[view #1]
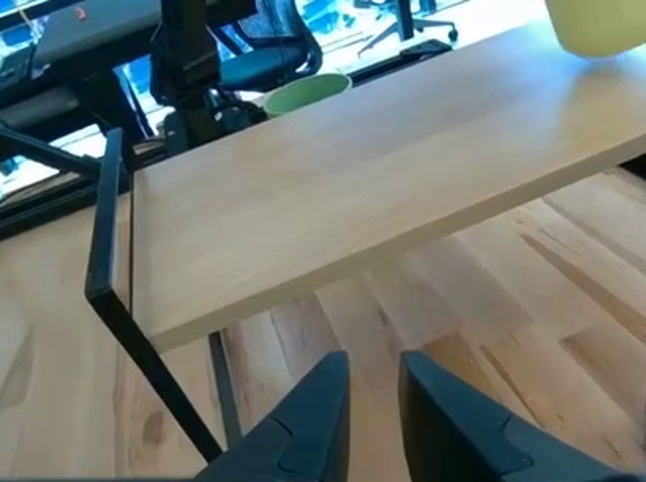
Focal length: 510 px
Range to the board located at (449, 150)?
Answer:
28.3 cm
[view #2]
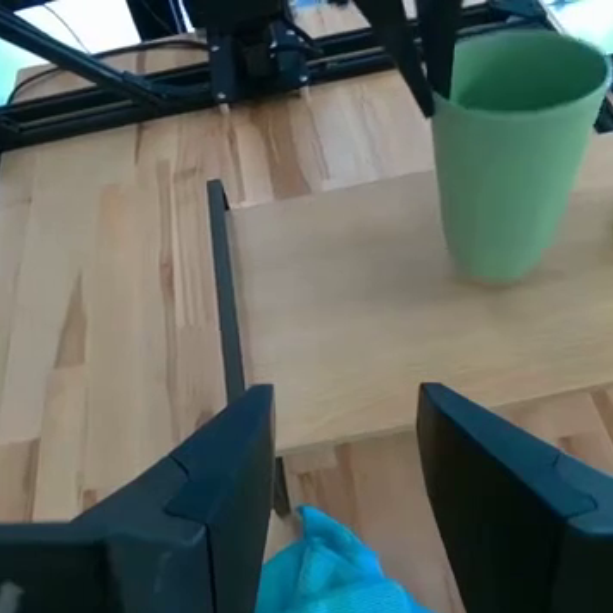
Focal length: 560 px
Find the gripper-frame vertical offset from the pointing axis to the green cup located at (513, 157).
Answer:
up 3.0 cm
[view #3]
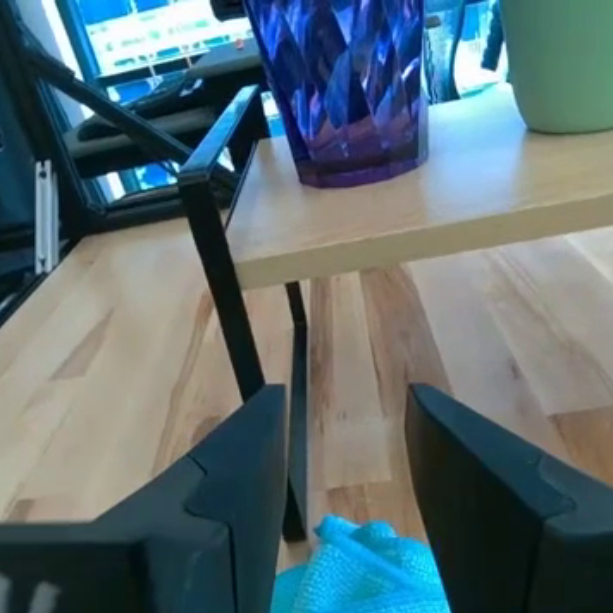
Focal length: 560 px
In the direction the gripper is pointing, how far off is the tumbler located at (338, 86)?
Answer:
14.6 cm
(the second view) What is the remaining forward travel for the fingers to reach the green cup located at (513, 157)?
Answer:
18.7 cm
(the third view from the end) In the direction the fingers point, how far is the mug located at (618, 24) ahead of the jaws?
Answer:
20.2 cm
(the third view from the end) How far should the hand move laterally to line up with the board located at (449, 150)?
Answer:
right 5.5 cm
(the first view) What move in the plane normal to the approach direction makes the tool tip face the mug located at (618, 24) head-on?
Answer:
right 14.0 cm; up 9.0 cm
